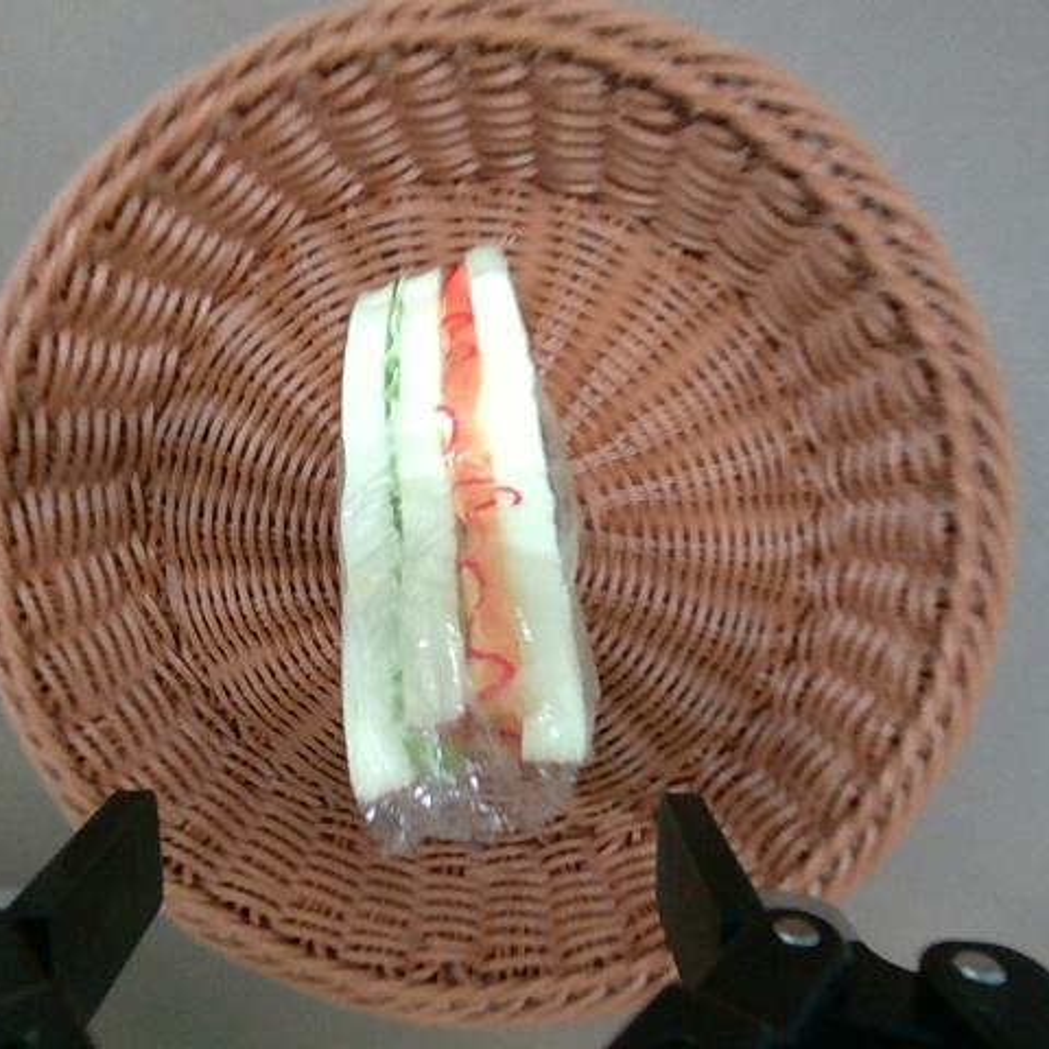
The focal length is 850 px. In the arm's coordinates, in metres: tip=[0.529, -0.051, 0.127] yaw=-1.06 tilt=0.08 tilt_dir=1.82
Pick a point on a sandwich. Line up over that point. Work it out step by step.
Sandwich: pixel (462, 549)
Going straight down, the gripper lands at: (420, 788)
Gap right in the picture: about 0.008 m
Gap up in the picture: about 0.046 m
Picture right, in the arm's axes = (cos(yaw), sin(yaw)) = (cos(-1.06), sin(-1.06)) = (0.489, -0.872)
Picture up, in the arm's axes = (-sin(yaw), cos(yaw)) = (0.872, 0.489)
Move = gap right * picture right + gap up * picture up = 0.008 * (0.489, -0.872) + 0.046 * (0.872, 0.489) = (0.044, 0.016) m
New position = tip + move = (0.529, -0.051) + (0.044, 0.016) = (0.573, -0.035) m
Length of the move = sqrt(0.044^2 + 0.016^2) = 0.047 m
Lined up before moving (within 0.02 m)? 0.047 >= 0.02, so no
